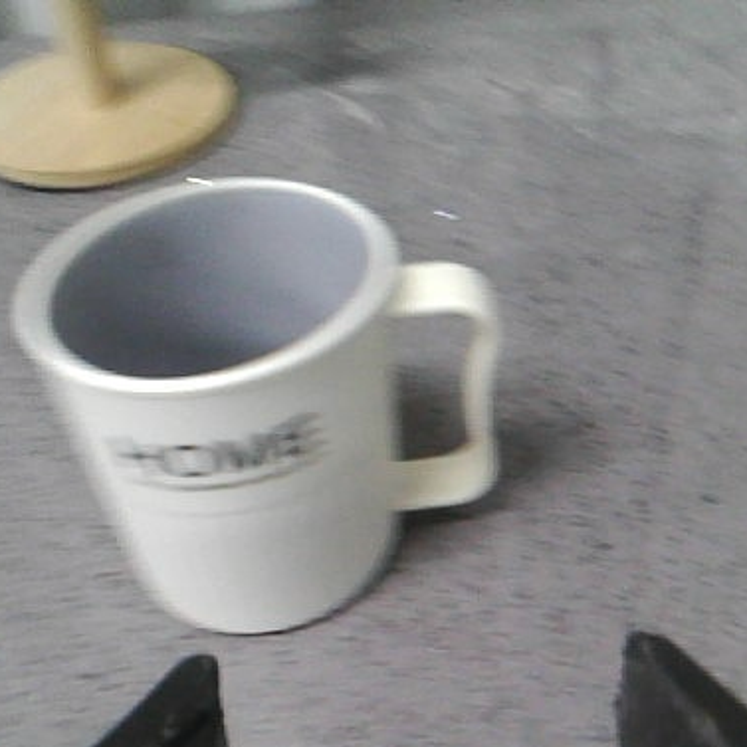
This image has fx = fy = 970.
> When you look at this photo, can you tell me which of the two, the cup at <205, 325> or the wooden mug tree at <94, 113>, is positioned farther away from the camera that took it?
The wooden mug tree
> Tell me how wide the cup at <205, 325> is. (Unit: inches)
4.2 in
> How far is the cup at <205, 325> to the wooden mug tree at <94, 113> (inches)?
9.7 in
